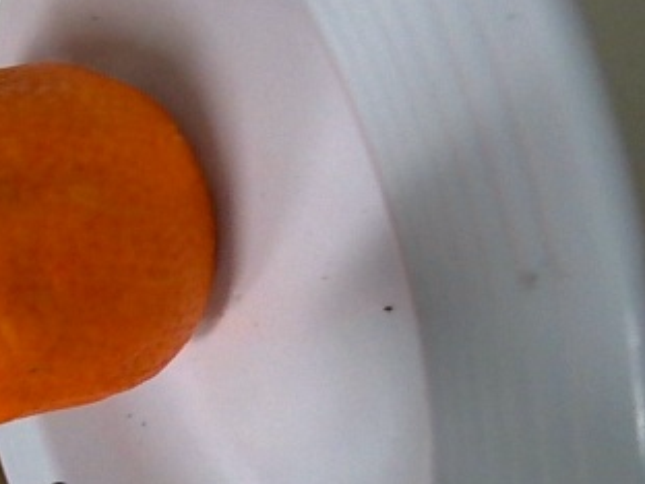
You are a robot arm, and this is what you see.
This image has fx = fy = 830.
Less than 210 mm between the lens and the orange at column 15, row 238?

yes

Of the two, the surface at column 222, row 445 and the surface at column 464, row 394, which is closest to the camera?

the surface at column 464, row 394

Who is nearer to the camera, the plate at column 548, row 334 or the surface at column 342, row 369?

the plate at column 548, row 334

